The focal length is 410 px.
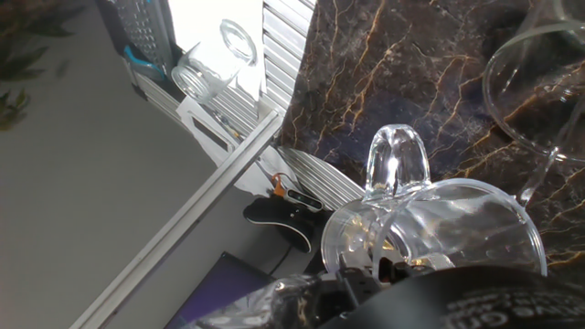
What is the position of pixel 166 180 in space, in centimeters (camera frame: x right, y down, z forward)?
(-39.8, 4.0, 125.1)

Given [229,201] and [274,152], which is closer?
[274,152]

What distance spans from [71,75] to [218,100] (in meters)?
0.753

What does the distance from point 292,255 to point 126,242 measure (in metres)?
0.490

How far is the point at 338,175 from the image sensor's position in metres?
0.713

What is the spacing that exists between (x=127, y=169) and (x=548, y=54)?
1167 mm

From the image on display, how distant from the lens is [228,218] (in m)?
1.179

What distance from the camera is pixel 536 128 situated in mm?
358

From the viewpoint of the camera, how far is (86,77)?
129.9cm

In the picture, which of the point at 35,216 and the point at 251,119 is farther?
the point at 35,216

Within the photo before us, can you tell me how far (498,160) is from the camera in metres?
0.422

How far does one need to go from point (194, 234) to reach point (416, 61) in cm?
91.8

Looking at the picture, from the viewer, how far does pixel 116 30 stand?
2.830 feet

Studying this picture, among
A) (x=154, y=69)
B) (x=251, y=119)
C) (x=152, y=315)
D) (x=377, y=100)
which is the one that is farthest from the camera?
(x=152, y=315)

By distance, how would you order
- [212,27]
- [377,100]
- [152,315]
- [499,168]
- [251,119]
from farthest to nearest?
1. [152,315]
2. [251,119]
3. [212,27]
4. [377,100]
5. [499,168]

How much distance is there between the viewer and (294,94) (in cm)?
58.5

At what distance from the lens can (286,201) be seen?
867 millimetres

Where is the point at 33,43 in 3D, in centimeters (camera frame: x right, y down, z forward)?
(-82.3, -38.4, 128.5)

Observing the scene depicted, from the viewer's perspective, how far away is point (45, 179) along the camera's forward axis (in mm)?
1187

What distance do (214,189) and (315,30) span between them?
0.285 meters

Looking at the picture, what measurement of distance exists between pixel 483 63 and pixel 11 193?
1.263m

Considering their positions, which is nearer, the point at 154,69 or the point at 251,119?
the point at 251,119

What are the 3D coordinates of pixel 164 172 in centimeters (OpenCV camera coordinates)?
(-40.9, 1.5, 125.9)
